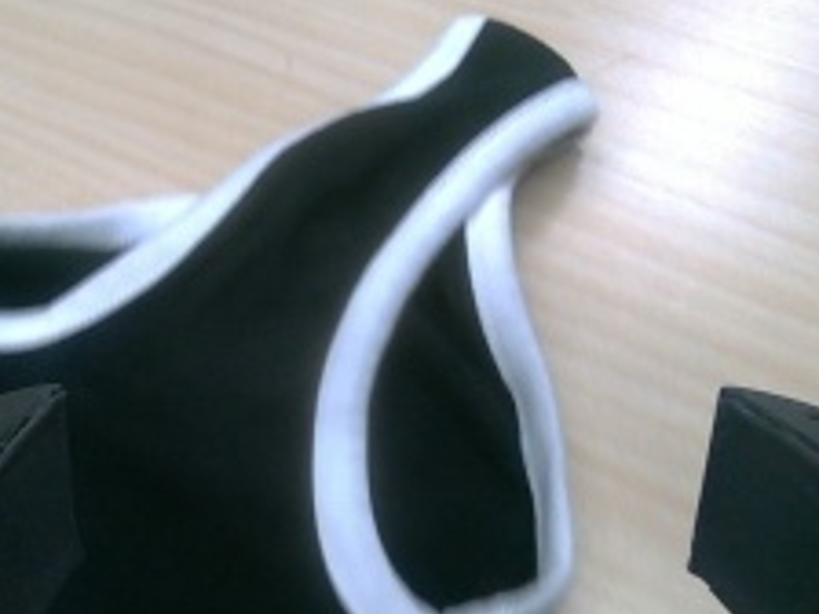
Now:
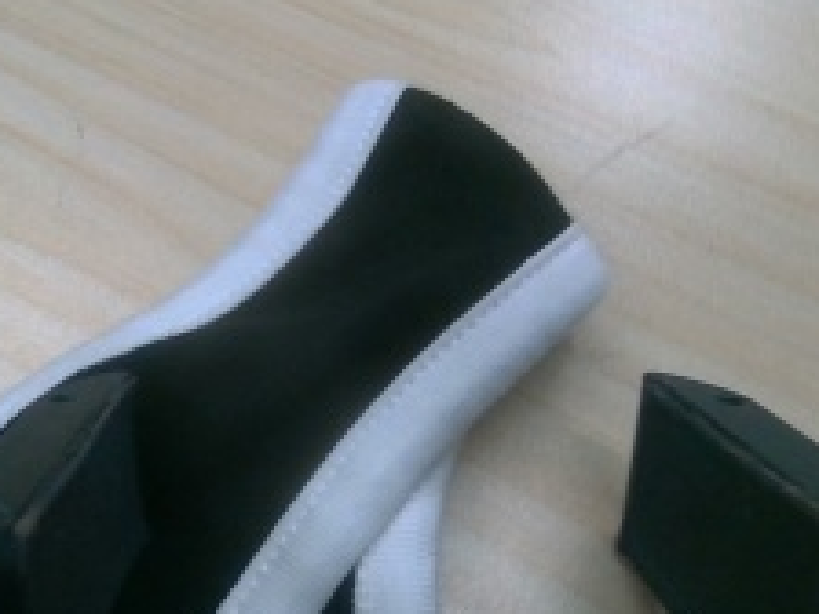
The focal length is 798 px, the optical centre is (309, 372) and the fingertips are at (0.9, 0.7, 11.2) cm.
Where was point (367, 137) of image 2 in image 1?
[464, 45]
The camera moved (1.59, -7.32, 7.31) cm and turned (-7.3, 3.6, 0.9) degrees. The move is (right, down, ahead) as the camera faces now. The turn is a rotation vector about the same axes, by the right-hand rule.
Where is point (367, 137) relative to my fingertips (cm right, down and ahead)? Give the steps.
Match in image 1: (464, 45)
Lens distortion: small
Corrected for the turn = (464, 45) rotated by (7.3, -3.6, -0.9) degrees = (414, -79)
Disparity in y = -79 - 137 = -216 px
Pixels from centre = -79 - 372 = -451 px
Depth = (focal length * move down - pixels from centre * move ahead) / disparity = (798 * (-7.32) - (-451) * 7.31) / (-216) = (-5841.36 - (-3296.81)) / (-216) = -2544.55 / (-216) = 11.8 cm
Right of the camera = (x - centre x) * depth / focal length = (367 - 309) * 11.8 / 798 = 0.9 cm
Down from the camera = (y - centre y) * depth / focal length = (137 - 372) * 11.8 / 798 = -3.5 cm
From the fingertips = (right, down, depth) - fingertips = (0.9, -3.5, 11.8) - (0.9, 0.7, 11.2) = (0.0, -4.2, 0.6) cm
Would closing now pinch that exact spot? no
